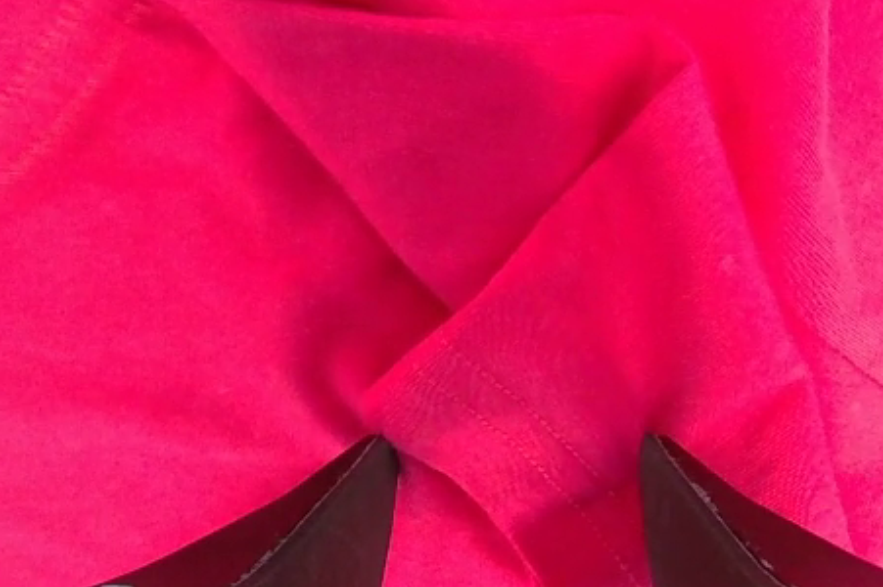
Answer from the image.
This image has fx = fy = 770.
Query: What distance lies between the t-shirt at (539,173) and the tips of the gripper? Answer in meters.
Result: around 0.052m
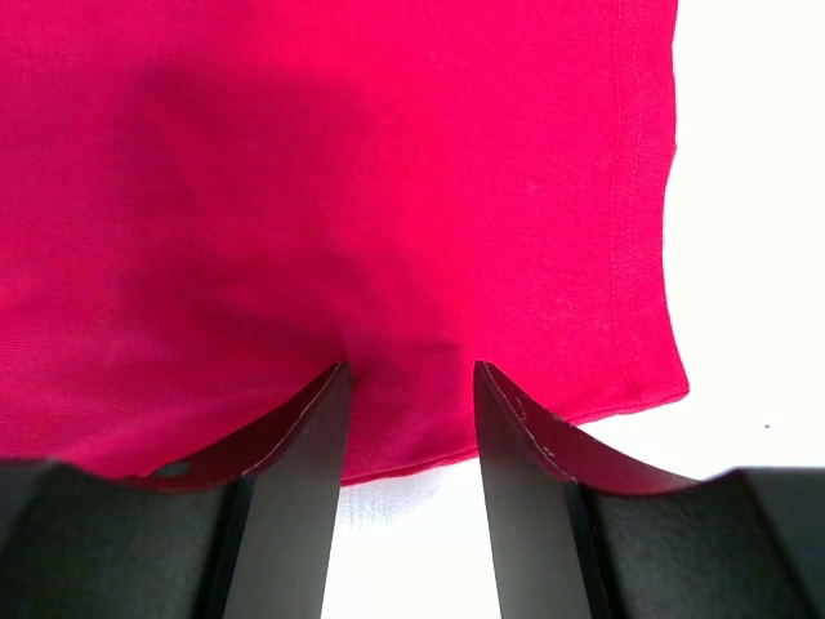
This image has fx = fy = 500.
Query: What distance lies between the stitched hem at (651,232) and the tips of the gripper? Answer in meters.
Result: around 0.103m
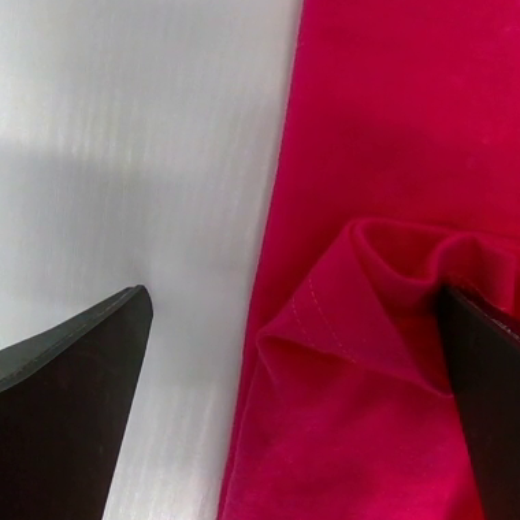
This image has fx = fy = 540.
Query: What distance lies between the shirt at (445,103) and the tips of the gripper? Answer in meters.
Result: around 0.069m
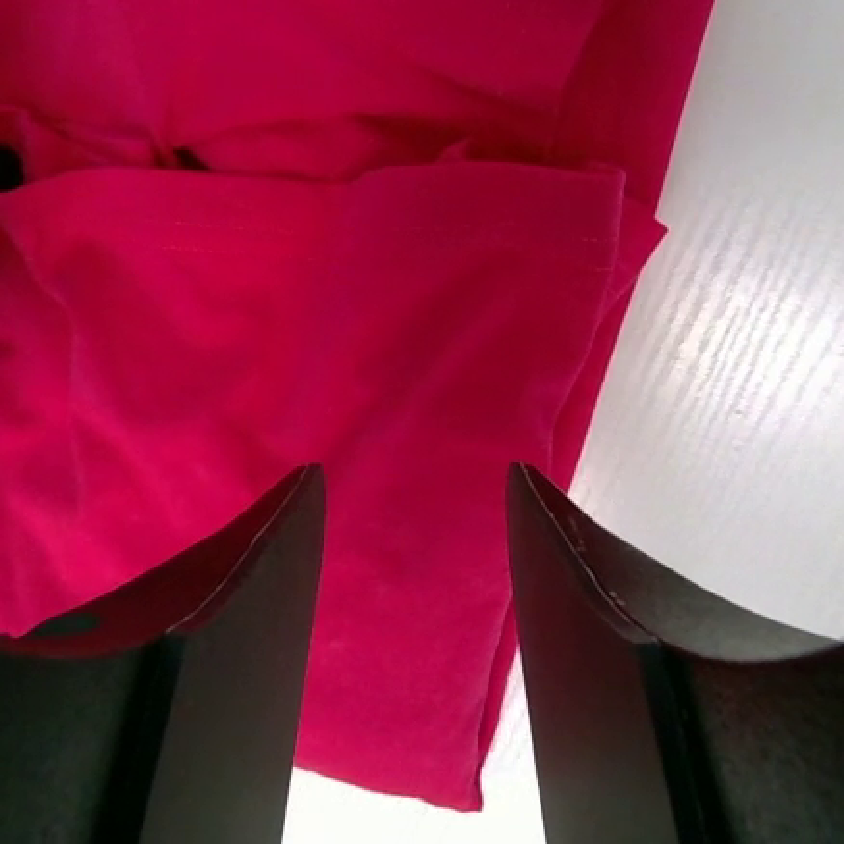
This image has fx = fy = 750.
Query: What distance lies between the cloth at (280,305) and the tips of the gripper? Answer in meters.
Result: around 0.096m
